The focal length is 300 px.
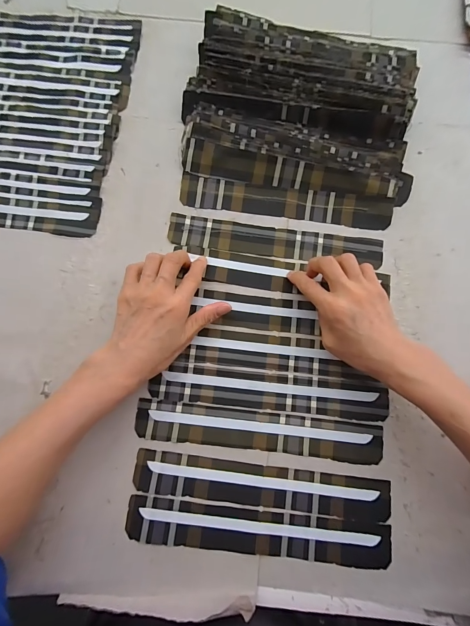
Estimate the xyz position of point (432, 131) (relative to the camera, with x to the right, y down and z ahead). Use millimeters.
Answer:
(267, -245, 408)

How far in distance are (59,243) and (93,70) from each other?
25.6cm

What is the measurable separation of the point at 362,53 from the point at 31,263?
496mm

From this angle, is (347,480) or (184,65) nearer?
(347,480)

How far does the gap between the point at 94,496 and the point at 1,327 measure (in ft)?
0.683

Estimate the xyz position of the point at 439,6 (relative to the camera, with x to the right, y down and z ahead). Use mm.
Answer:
(301, -450, 444)

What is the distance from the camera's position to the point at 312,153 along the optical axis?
37.9cm

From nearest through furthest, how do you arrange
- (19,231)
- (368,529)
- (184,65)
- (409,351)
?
(409,351) < (368,529) < (19,231) < (184,65)

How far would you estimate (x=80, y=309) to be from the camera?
35.0cm

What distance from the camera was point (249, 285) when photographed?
0.361 m

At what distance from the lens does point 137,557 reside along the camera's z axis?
0.292 m

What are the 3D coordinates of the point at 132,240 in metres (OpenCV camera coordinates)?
(-0.125, -0.090, 0.373)

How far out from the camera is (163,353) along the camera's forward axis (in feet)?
0.976

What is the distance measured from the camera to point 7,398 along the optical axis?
33.1cm

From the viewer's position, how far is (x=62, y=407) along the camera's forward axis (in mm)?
260

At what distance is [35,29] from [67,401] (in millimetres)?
532

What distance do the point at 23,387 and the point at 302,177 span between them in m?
0.401

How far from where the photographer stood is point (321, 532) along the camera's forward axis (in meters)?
0.302

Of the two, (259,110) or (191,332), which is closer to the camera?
(191,332)

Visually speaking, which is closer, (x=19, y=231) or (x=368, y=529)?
(x=368, y=529)

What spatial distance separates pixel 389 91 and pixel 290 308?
29.9 cm

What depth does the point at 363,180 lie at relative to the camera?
1.213 feet

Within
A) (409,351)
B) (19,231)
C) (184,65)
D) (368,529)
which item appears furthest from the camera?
(184,65)
